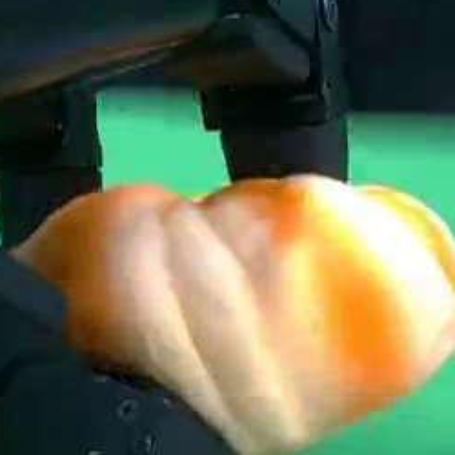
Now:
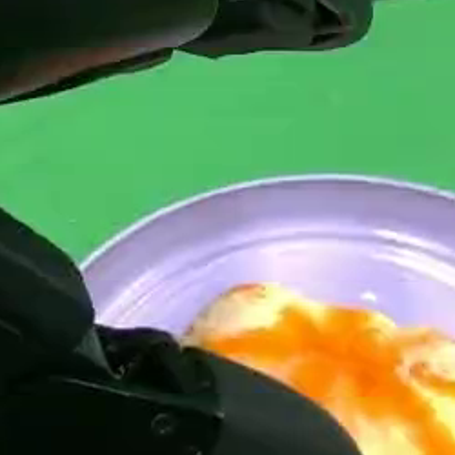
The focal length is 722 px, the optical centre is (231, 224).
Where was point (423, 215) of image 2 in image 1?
out of view
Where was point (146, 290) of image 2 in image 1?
out of view
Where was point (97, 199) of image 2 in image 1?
out of view
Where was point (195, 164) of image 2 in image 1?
out of view
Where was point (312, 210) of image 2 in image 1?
out of view
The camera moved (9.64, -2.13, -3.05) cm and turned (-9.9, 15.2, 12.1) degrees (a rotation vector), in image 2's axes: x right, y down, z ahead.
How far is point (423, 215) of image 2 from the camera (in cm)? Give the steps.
In image 1: out of view, so can't triangulate
Estimated depth ≈ 27.4 cm
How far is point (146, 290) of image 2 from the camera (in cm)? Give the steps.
In image 1: out of view, so can't triangulate
Estimated depth ≈ 26.5 cm
